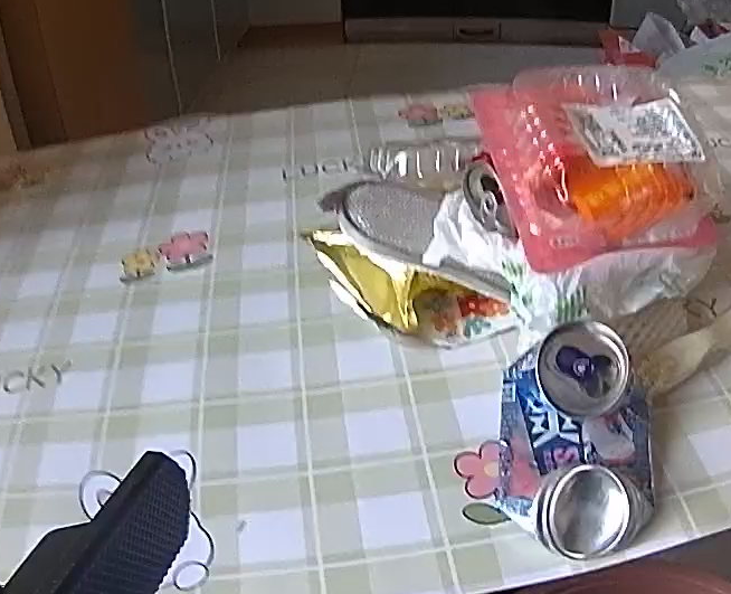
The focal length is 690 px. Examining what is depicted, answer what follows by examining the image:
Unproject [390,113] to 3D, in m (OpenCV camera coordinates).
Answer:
(0.025, -0.198, 0.729)

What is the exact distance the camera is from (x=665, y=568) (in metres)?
0.418

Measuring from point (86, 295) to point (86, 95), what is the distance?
1.895 feet

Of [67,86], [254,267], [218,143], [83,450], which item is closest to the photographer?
[83,450]

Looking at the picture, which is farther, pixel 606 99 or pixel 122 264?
pixel 122 264

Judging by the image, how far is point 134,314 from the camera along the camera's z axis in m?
0.498

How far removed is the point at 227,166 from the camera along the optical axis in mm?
658

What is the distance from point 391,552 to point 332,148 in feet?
1.433

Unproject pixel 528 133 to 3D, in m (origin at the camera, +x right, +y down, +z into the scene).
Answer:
(0.090, -0.091, 0.369)

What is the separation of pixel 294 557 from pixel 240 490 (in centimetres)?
5.5

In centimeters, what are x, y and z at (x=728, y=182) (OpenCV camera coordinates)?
(34.8, -10.8, 59.1)

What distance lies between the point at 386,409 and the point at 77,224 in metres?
0.359

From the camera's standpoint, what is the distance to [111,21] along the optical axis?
1.018 meters

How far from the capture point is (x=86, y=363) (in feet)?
1.516

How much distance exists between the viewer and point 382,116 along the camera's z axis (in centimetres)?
71.9

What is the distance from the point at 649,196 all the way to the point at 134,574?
36.4 centimetres

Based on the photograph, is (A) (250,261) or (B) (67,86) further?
(B) (67,86)

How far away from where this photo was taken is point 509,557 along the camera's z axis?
0.333 meters

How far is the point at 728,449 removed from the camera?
1.199 feet

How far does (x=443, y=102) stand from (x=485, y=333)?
0.370m

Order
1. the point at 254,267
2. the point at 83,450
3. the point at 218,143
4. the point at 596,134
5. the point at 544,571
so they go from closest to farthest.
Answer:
the point at 544,571, the point at 596,134, the point at 83,450, the point at 254,267, the point at 218,143

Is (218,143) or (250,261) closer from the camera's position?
(250,261)

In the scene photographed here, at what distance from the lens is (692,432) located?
0.378 meters
